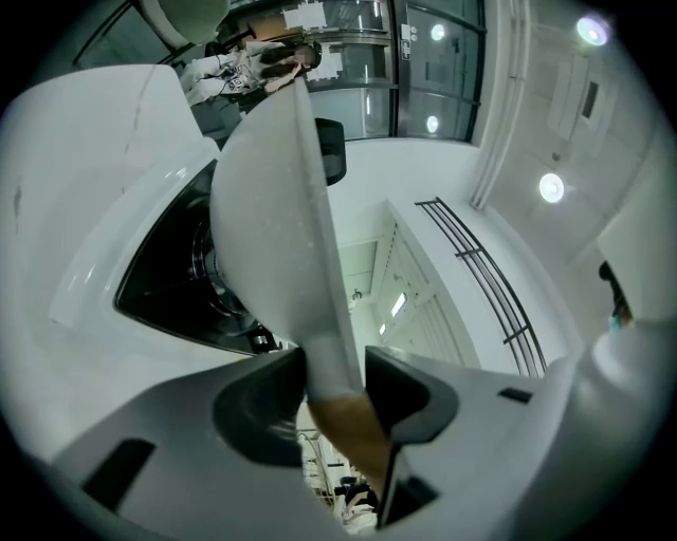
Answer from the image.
Question: Is the spot at x=391, y=205 more distant from the camera than 700 cm? Reply YES or NO.
Answer: NO

Question: What is the depth value of the spot at x=402, y=285?
Answer: The depth of the spot at x=402, y=285 is 369 cm.

Question: What's the depth of the spot at x=380, y=137 in this frame?
Answer: Seen from the camera, the spot at x=380, y=137 lies at a depth of 222 cm.

